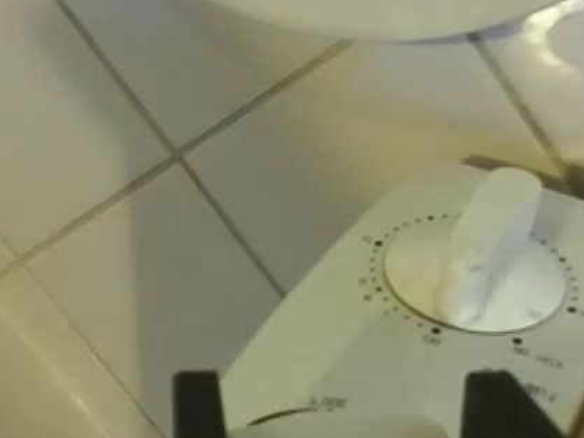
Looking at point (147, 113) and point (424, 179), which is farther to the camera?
point (147, 113)

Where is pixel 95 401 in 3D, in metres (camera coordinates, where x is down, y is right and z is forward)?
(0.084, -0.091, 0.460)

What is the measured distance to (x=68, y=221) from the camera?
40.0cm

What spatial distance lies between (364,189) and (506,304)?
0.344 feet

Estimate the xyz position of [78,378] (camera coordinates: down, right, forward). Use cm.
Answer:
(7.3, -9.8, 45.6)

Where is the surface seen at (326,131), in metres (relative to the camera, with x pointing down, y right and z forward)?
(-0.026, 0.010, 0.319)

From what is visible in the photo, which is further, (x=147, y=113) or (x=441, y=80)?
(x=147, y=113)

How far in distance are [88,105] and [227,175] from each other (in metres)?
0.057

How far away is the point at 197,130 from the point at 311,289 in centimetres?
12.9

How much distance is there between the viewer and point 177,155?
35.3cm

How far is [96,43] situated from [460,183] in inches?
5.75

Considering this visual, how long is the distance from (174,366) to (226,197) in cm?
9.8

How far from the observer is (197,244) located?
0.373 m

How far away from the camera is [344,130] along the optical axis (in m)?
0.316

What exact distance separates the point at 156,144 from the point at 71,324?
11.9cm

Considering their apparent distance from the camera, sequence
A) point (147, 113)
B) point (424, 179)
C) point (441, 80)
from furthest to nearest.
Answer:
point (147, 113) > point (441, 80) > point (424, 179)

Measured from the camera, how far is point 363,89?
12.03 inches

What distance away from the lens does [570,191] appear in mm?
292

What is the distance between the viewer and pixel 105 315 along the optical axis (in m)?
0.423

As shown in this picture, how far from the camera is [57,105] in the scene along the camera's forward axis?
0.366m

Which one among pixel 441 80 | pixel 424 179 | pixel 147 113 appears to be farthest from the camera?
pixel 147 113

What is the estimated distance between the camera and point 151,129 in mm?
352
